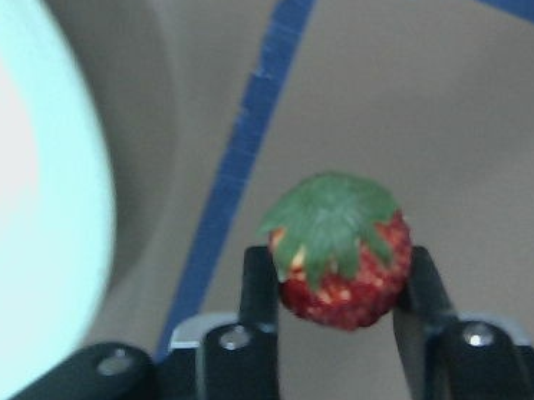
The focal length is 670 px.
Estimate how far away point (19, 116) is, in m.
0.188
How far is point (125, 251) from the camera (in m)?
0.215
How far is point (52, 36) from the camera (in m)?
0.164
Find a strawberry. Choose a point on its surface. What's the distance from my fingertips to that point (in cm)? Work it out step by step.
Where the fingertips would meet: pixel (338, 286), depth ≈ 15.9 cm
Strawberry: pixel (340, 244), depth ≈ 12.9 cm
Ahead = object depth - fingertip depth = 12.9 - 15.9 = -3.0 cm
Right of the fingertips ≈ -0.2 cm
Down from the fingertips ≈ -1.6 cm
Straight-line distance = √(ahead² + right² + down²) = √((-3.0)² + (-0.2)² + (-1.6)²) = 3.4 cm
